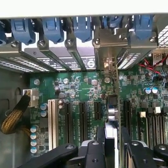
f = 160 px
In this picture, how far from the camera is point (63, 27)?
11 cm.
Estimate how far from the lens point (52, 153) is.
9 cm.
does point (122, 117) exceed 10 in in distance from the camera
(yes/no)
No.
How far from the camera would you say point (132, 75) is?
22 cm.
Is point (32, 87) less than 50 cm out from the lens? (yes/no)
Yes.
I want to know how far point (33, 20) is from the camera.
11 cm.
